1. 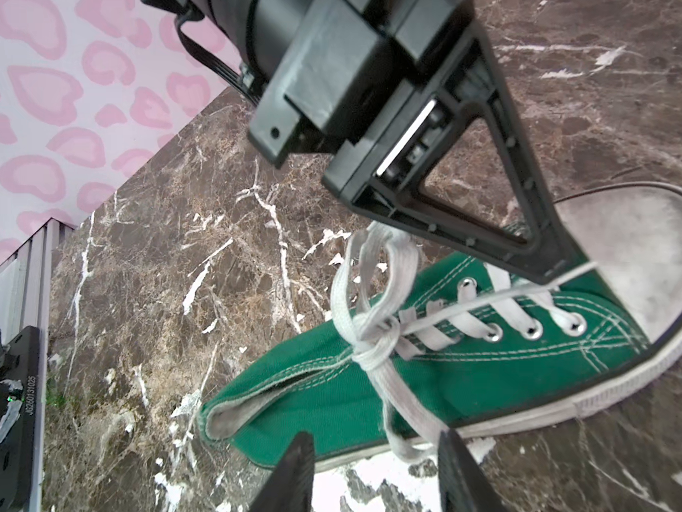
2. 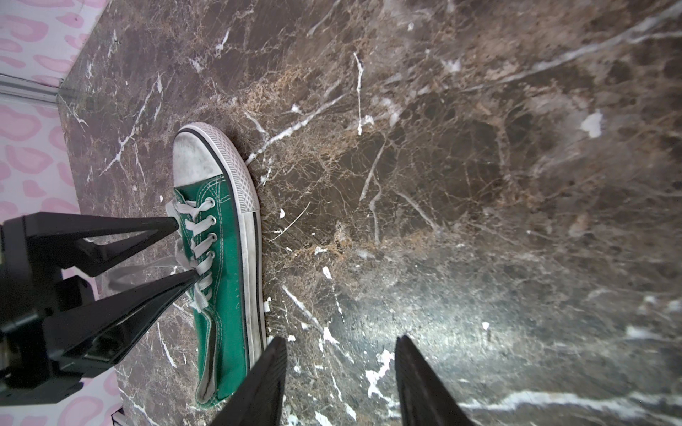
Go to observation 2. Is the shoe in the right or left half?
Left
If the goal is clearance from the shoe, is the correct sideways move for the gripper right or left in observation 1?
Left
